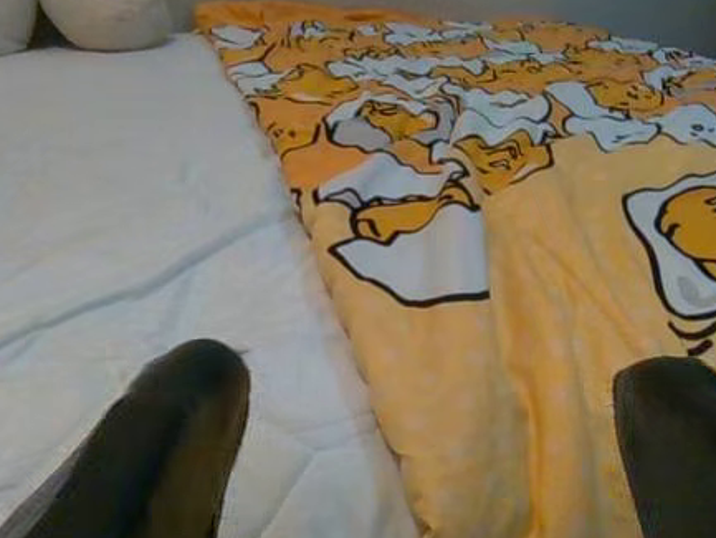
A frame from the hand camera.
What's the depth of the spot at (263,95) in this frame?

89.2 cm

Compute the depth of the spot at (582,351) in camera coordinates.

40.2 cm

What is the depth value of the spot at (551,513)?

34.8 cm

